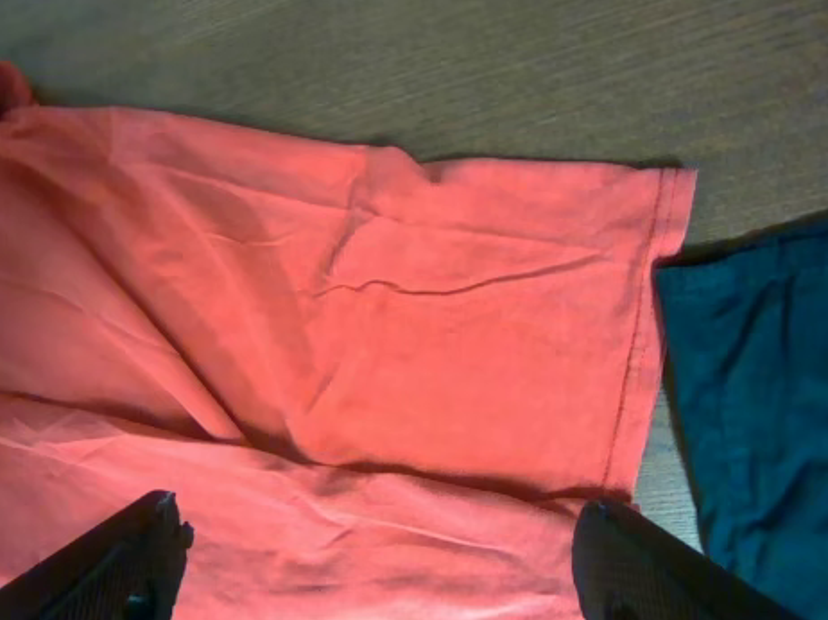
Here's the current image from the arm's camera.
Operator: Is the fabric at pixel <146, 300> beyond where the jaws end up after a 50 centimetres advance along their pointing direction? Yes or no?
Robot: No.
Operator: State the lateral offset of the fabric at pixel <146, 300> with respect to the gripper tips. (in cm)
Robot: Left: 14.1 centimetres.
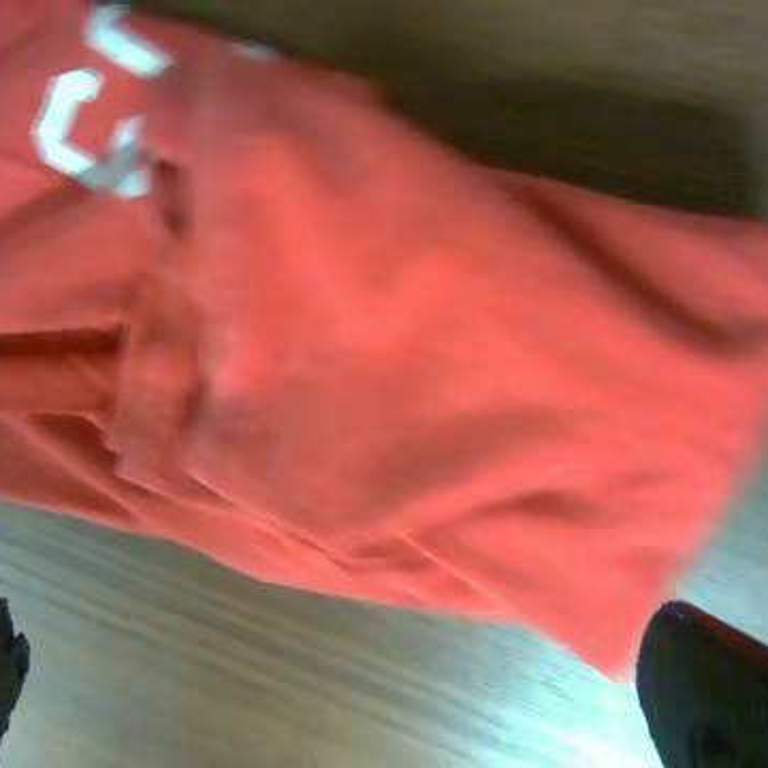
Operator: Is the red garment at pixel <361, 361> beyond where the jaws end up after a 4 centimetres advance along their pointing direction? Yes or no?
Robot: Yes.
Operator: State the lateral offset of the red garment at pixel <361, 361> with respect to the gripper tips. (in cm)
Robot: Right: 0.8 centimetres.
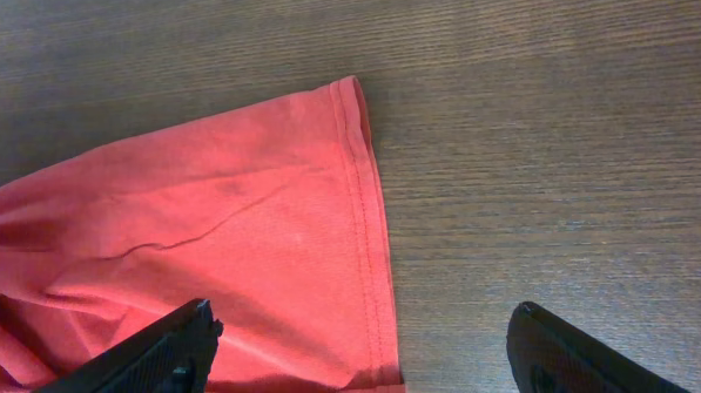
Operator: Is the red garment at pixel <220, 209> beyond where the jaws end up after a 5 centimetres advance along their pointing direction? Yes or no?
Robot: Yes.
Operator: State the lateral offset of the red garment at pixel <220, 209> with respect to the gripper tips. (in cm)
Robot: Left: 8.1 centimetres.
